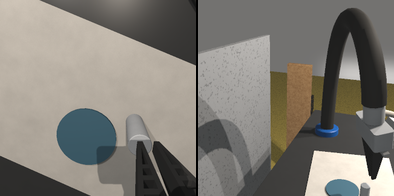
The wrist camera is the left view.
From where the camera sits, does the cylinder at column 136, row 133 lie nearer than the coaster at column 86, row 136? yes
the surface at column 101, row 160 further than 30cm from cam no
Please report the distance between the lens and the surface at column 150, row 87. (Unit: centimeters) approximately 18.2cm
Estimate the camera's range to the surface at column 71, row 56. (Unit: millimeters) approximately 190mm
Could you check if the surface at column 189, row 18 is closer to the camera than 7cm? no
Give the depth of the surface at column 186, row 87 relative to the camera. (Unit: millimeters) approximately 175mm
